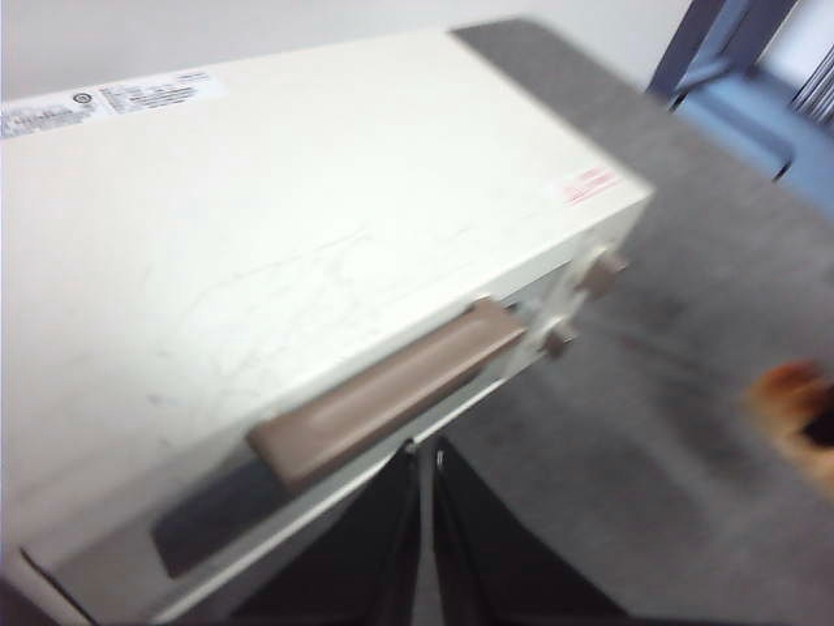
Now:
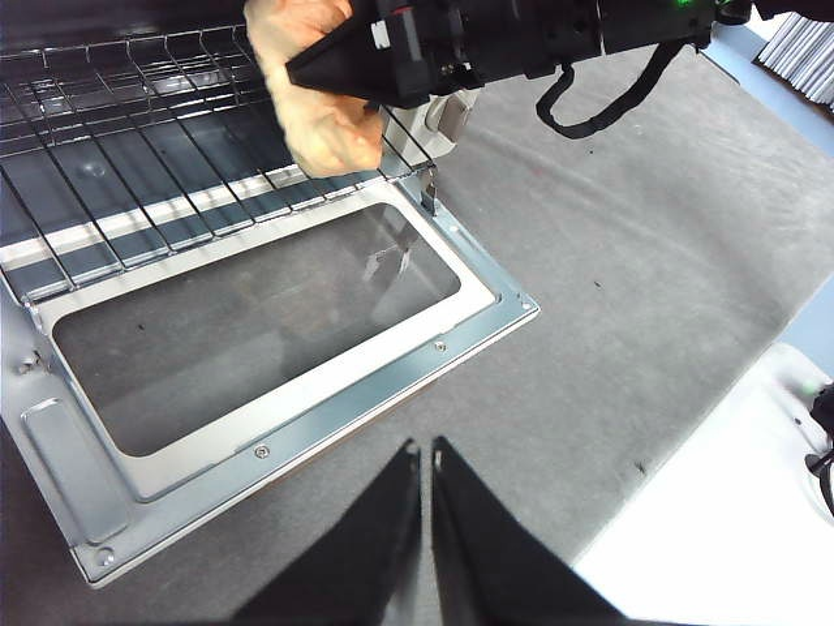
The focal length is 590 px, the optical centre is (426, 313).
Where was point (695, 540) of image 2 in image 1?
out of view
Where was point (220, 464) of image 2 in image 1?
out of view
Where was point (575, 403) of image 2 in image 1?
out of view
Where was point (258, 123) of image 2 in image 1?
hidden
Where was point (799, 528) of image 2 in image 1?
out of view
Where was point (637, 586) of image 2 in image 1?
out of view
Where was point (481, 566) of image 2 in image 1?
on the gripper
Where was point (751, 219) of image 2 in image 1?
out of view
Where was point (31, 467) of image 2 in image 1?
out of view
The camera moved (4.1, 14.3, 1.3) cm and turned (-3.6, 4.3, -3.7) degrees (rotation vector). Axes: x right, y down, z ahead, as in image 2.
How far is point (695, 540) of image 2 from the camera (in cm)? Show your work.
In image 1: out of view, so can't triangulate
Estimated depth ≈ 38.6 cm
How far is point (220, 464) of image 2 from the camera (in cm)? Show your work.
In image 1: out of view, so can't triangulate
Estimated depth ≈ 27.5 cm
